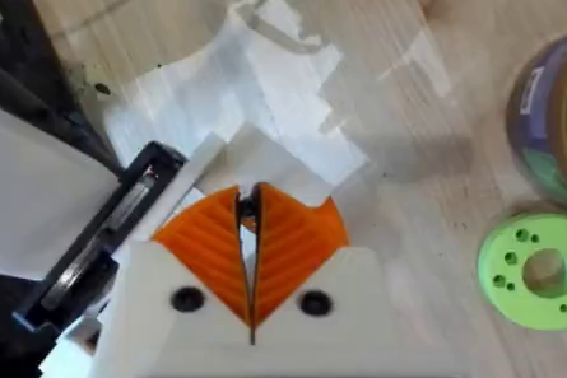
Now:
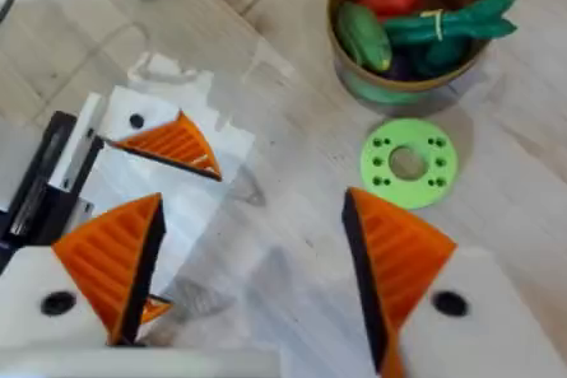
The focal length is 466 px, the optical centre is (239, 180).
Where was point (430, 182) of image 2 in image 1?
[562, 307]
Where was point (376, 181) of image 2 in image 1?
[497, 280]
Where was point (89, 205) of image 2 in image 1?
hidden
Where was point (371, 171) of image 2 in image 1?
[498, 266]
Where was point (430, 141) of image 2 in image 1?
out of view
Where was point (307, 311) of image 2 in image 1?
out of view
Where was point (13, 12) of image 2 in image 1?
out of view
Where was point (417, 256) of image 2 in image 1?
on the gripper
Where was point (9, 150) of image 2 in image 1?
[64, 199]
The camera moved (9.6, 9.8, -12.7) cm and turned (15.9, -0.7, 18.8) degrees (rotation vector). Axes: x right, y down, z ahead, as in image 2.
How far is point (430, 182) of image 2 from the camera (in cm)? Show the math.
Same point in image 1: (562, 307)
Lens distortion: small
Corrected for the turn = (562, 307) rotated by (-15.9, 0.7, -18.8) degrees = (648, 330)
Parallax in x = 648 - 430 = 218 px
Pixels from centre = 648 - 239 = 409 px
Depth = (focal length × move right - pixels from centre × move ahead) / parallax = (466 × 9.6 - 409 × (-12.7)) / 218 = (4473.6 - (-5194.3)) / 218 = 9667.9 / 218 = 44.3 cm
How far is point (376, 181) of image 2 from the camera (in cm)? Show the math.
Same point in image 1: (497, 280)
Lens distortion: small
Corrected for the turn = (497, 280) rotated by (-15.9, 0.7, -18.8) degrees = (567, 324)
Parallax in x = 567 - 376 = 191 px
Pixels from centre = 567 - 239 = 328 px
Depth = (focal length × move right - pixels from centre × move ahead) / parallax = (466 × 9.6 - 328 × (-12.7)) / 191 = (4473.6 - (-4165.6)) / 191 = 8639.2 / 191 = 45.2 cm
